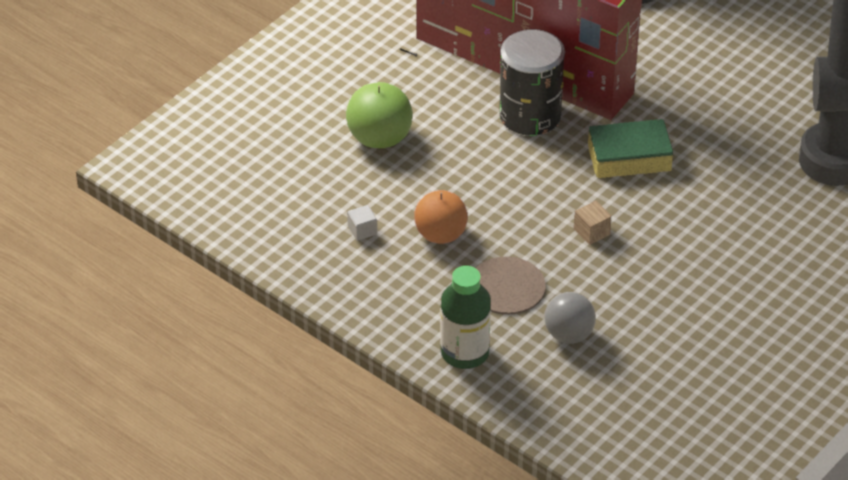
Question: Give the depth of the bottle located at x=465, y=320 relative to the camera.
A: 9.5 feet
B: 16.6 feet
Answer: A

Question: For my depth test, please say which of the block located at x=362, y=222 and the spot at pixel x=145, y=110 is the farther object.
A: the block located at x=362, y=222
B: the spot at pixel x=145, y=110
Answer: B

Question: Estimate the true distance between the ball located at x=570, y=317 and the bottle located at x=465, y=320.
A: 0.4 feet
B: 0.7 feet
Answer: A

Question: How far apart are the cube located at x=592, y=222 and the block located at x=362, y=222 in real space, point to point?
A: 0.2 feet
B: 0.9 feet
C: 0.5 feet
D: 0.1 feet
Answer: B

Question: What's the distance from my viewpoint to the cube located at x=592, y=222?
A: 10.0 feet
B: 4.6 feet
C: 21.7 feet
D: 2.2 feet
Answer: A

